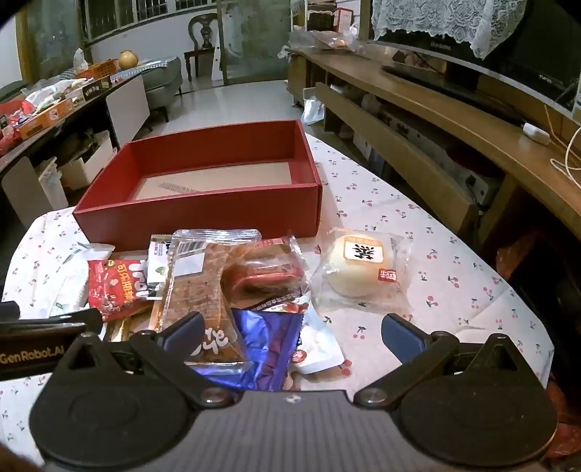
- Which would the camera see as farther away: the blue foil wrapper seen at (267,349) or the spot at (471,214)? Reply in plain English.
- Comparing how far the blue foil wrapper seen at (267,349) and the spot at (471,214) are from the camera, the farther is the spot at (471,214).
- Which would the camera see as farther away: the spot at (186,118) or the spot at (376,50)? Reply in plain English.
- Comparing how far the spot at (186,118) and the spot at (376,50) are from the camera, the farther is the spot at (186,118).
- Which would the camera see as farther away: the spot at (482,272) or the spot at (443,161)? Reply in plain English.
- Comparing how far the spot at (482,272) and the spot at (443,161) are from the camera, the farther is the spot at (443,161).
